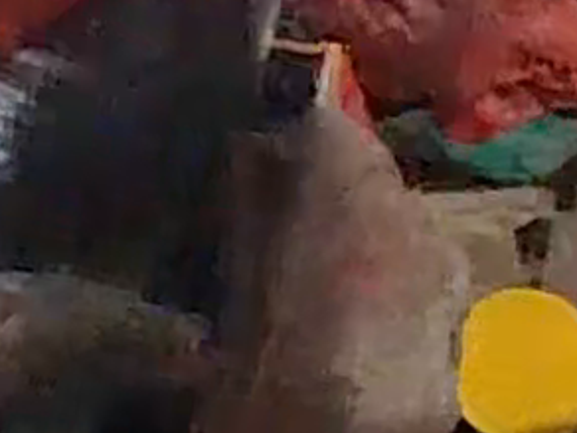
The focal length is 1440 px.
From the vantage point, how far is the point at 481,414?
34.90 inches

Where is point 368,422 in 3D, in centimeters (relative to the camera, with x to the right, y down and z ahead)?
(4.3, 11.1, 77.8)

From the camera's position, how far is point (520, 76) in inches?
33.61

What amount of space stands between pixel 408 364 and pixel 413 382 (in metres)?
0.011

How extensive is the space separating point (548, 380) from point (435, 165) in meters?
0.186

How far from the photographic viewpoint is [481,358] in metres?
0.900

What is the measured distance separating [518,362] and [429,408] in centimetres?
13.3

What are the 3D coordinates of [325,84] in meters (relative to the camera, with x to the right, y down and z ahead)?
(0.017, -0.063, 0.684)

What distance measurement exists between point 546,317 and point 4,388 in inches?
16.79

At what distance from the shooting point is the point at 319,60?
681 mm

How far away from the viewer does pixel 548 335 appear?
92.8 centimetres

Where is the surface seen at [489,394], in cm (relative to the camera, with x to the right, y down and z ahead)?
(12.5, 11.1, 89.3)

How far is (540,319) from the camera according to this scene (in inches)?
36.64

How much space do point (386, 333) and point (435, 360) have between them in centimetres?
3.7

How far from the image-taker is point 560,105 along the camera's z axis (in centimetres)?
88.1

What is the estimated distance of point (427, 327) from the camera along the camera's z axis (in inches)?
31.55

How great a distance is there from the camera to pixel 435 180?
80.9 centimetres

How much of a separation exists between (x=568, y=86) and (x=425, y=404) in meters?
0.221

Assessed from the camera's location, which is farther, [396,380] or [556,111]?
[556,111]
